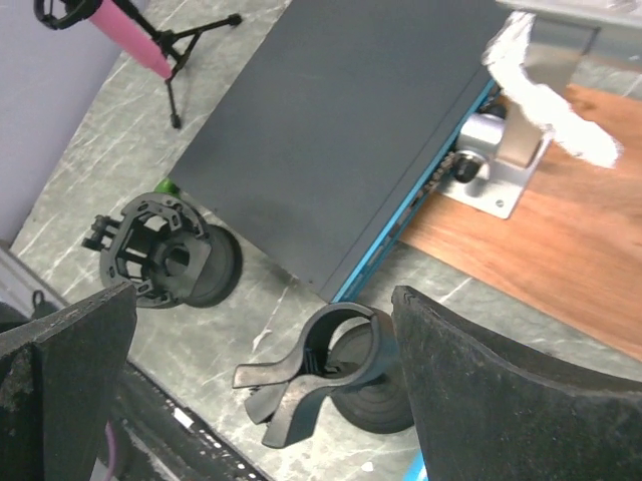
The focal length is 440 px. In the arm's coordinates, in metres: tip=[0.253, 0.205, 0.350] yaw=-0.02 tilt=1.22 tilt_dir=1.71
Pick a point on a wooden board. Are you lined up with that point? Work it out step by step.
Wooden board: pixel (591, 251)
Spot straight below the gripper: (414, 350)
Gap right in the image ≈ 0.165 m
Gap up in the image ≈ 0.082 m
Image right, in the arm's axes = (cos(yaw), sin(yaw)) = (cos(-0.02), sin(-0.02)) = (1.000, -0.020)
Image up, in the arm's axes = (-sin(yaw), cos(yaw)) = (0.020, 1.000)
Move = gap right × image right + gap up × image up = 0.165 × (1.000, -0.020) + 0.082 × (0.020, 1.000) = (0.167, 0.079) m
New position = tip + move = (0.253, 0.205) + (0.167, 0.079) = (0.420, 0.284) m
Distance to move = √(0.167² + 0.079²) = 0.185 m
Lined up (within 0.02 m)? 0.185 ≥ 0.02, so no
